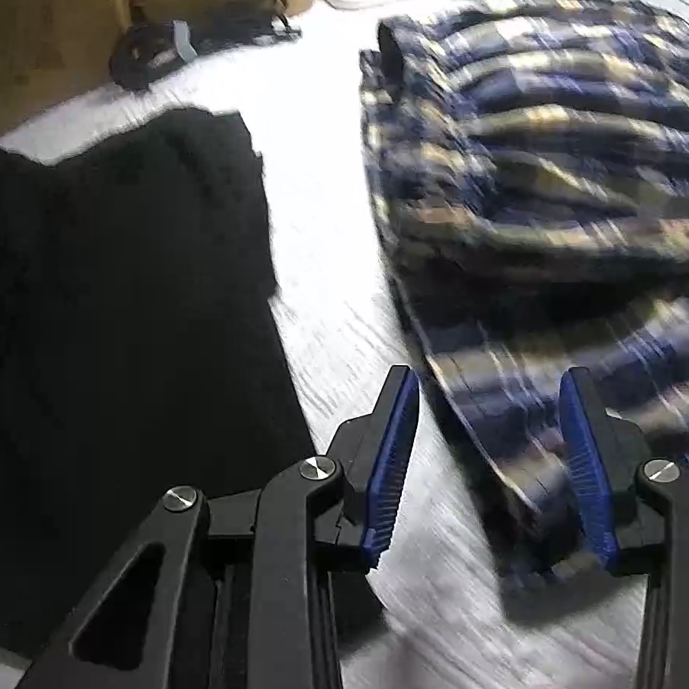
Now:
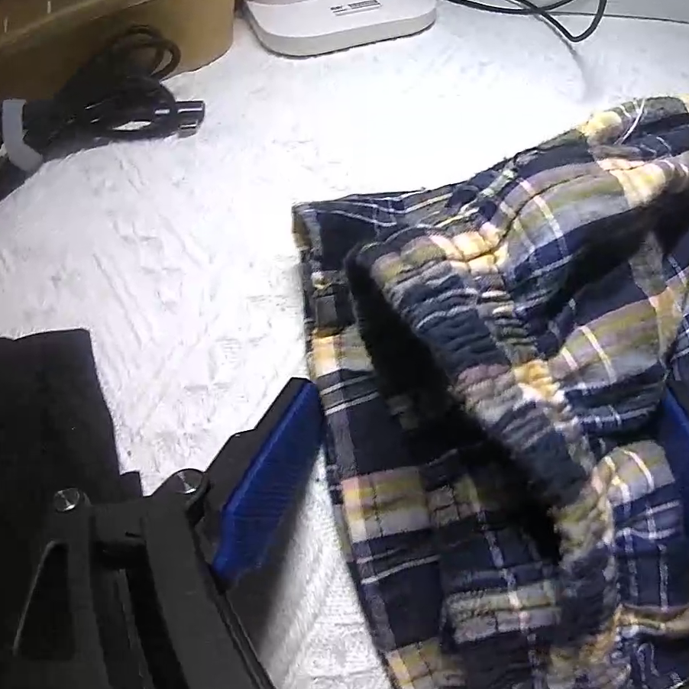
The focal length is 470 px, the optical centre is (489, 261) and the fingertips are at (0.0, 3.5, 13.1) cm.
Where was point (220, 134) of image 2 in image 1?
[311, 45]
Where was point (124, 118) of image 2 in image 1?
[256, 34]
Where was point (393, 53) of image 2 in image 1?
[412, 7]
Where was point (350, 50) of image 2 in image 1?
[386, 5]
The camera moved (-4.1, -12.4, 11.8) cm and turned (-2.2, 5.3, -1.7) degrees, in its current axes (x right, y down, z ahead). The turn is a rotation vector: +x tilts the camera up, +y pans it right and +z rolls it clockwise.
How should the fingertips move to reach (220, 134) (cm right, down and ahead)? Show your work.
Match in image 1: (311, 45)
Lens distortion: too large to triangulate
Depth ≈ 16.3 cm
Right of the camera ≈ -10.9 cm
Down from the camera ≈ -5.1 cm
Offset = (right, down, depth) - fingertips = (-10.9, -5.1, 16.3) - (0.0, 3.5, 13.1) = (-10.9, -8.6, 3.2) cm
Between the fingers? no
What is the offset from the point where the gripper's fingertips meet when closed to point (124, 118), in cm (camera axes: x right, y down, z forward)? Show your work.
Match in image 1: (256, 34)
Lens distortion: too large to triangulate
Depth ≈ 14.9 cm
Right of the camera ≈ -15.6 cm
Down from the camera ≈ -6.1 cm
Offset = (right, down, depth) - fingertips = (-15.6, -6.1, 14.9) - (0.0, 3.5, 13.1) = (-15.6, -9.6, 1.8) cm
Between the fingers? no
